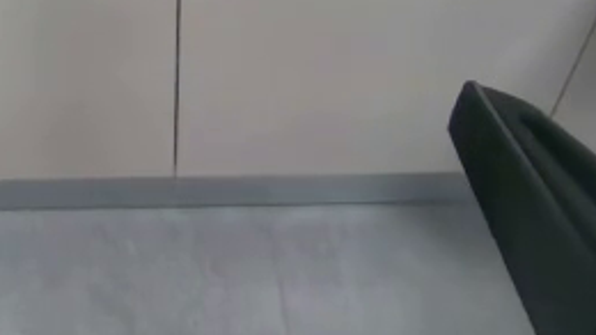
Range to the grey floor tiles @ 85,322?
Answer:
86.4 cm.
Range to the point at 147,276?
Answer:
92.0 cm.
Range to the point at 569,113?
Answer:
89.7 cm.
Range to the point at 51,274?
Answer:
90.0 cm.
Range to the point at 294,219?
Answer:
101.0 cm.
Range to the point at 477,40?
Answer:
79.8 cm.
